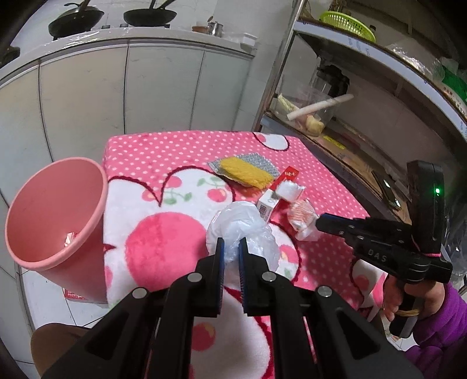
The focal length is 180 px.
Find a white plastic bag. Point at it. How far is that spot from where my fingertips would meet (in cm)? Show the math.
Where the fingertips would meet: at (231, 245), depth ≈ 13.1 cm
White plastic bag: at (240, 220), depth ≈ 12.5 cm
Forward = object depth − fingertip depth = 12.5 − 13.1 = -0.6 cm
Right of the fingertips ≈ 0.6 cm
Down from the fingertips ≈ -1.9 cm
Total distance = √(forward² + right² + down²) = √((-0.6)² + 0.6² + (-1.9)²) = 2.1 cm
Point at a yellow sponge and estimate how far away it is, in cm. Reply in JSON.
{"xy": [248, 174], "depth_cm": 27.3}
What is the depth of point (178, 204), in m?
0.24
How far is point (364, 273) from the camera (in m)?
0.21
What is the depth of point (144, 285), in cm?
14.8
